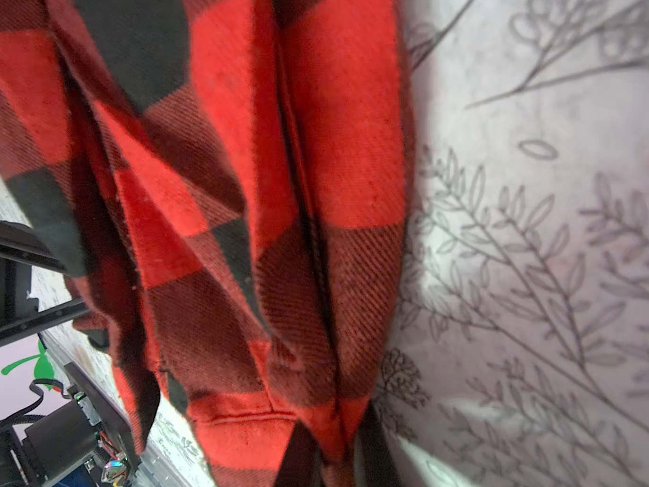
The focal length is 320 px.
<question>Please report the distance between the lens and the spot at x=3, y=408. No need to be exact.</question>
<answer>61 centimetres.</answer>
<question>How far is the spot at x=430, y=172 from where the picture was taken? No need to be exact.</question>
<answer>6 centimetres.</answer>
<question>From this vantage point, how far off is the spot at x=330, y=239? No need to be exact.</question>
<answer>7 centimetres.</answer>
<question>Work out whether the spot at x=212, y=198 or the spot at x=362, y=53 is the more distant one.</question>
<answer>The spot at x=212, y=198.</answer>
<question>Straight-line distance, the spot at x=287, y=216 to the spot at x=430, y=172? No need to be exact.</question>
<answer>3 centimetres.</answer>
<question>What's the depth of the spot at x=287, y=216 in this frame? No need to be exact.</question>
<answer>7 centimetres.</answer>
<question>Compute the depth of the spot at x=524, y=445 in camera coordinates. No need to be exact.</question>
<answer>7 centimetres.</answer>
